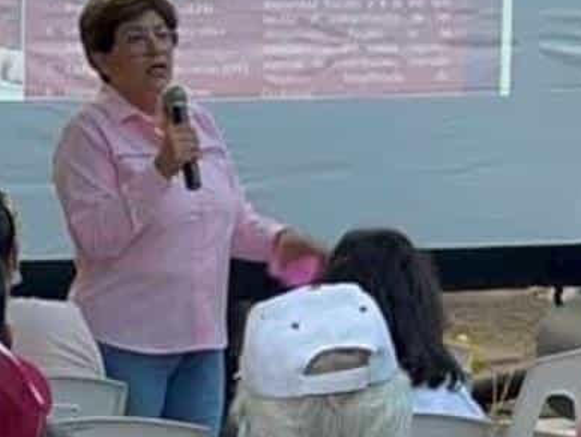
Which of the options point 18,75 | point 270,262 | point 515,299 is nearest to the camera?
point 270,262

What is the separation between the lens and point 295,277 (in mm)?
7661

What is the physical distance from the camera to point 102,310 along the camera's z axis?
7588 mm

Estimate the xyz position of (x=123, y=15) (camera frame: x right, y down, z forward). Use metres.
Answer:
(-0.37, -0.44, 7.47)

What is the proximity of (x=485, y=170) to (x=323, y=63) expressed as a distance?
708 mm

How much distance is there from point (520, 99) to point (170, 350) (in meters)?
3.69

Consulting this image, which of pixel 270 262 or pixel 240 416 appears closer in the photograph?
pixel 240 416

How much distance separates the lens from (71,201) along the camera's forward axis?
7522 millimetres

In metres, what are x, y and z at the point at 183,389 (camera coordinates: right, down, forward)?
(-0.24, 0.38, 7.66)

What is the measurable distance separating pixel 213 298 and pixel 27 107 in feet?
9.25

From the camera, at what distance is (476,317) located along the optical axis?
1635 centimetres

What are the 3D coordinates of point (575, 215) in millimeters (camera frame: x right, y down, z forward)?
(942, -10, 11264)

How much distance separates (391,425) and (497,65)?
7.25m

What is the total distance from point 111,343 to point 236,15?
3.15 meters

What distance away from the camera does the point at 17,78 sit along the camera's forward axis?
10.2 m

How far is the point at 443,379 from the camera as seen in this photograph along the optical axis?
19.5ft

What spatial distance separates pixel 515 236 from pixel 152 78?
12.6 ft

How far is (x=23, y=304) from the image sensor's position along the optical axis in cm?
666

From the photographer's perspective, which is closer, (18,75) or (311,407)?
(311,407)

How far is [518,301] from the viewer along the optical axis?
1722cm

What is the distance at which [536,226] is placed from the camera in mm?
11208

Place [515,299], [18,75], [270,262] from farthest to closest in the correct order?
[515,299]
[18,75]
[270,262]

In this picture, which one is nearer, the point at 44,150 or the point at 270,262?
the point at 270,262
